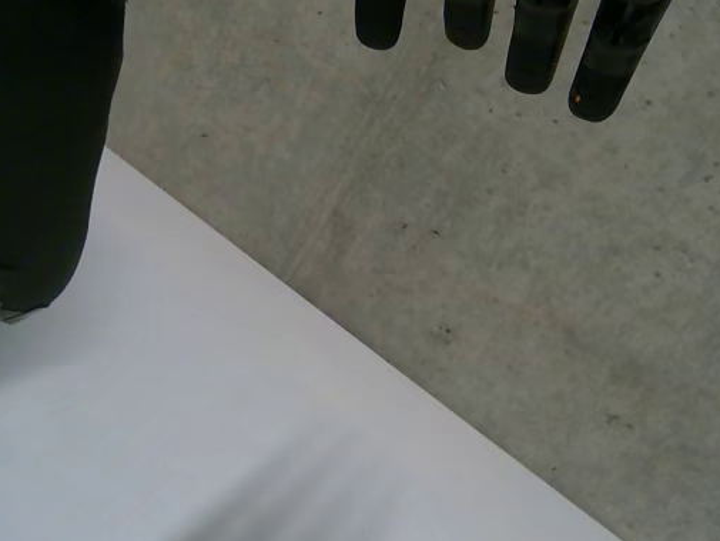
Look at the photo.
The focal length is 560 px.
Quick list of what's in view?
black gripper fingers, white surface, grey speckled floor

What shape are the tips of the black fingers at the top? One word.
rounded

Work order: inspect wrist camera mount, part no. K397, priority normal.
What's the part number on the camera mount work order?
The part number is K397.

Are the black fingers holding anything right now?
No, they aren't holding anything.

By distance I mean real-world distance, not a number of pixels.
Could you work out the distance between point (648, 49) and point (518, 443)?
0.453 metres

